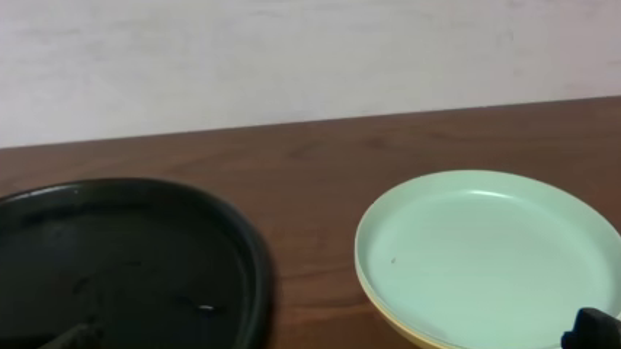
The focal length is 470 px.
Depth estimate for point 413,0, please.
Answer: 22.0 in
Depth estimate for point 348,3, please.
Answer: 21.9 in
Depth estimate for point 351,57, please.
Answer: 23.1 in
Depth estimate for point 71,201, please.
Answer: 18.3 in
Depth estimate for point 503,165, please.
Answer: 19.2 in
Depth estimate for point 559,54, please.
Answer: 23.5 in
